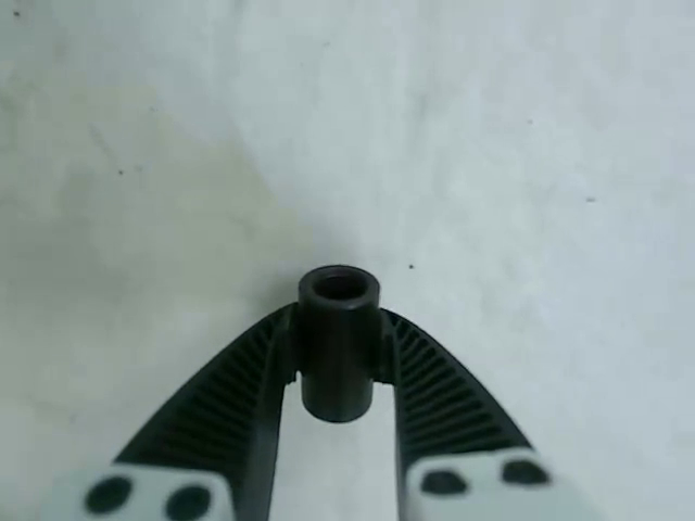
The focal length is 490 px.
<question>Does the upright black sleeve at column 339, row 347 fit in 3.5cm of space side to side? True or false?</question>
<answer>true</answer>
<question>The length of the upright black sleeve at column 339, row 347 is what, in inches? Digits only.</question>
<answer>1.7</answer>
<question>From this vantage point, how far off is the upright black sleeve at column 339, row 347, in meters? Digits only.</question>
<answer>0.120</answer>
